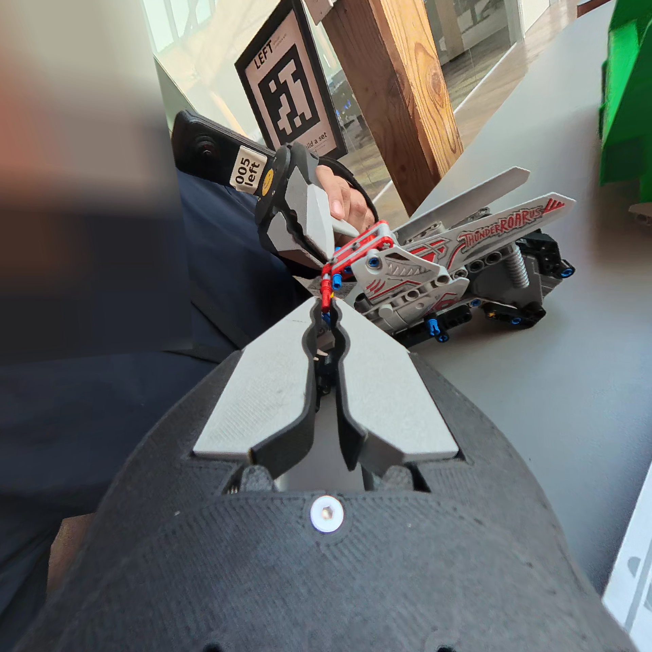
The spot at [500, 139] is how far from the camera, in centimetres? approximately 32.9 cm
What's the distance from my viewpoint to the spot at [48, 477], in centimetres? approximately 21.5 cm
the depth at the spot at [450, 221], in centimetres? approximately 15.6 cm
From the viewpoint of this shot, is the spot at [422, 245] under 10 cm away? no
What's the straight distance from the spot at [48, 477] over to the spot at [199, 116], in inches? approximately 12.1 in
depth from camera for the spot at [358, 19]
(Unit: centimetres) approximately 67.3 cm
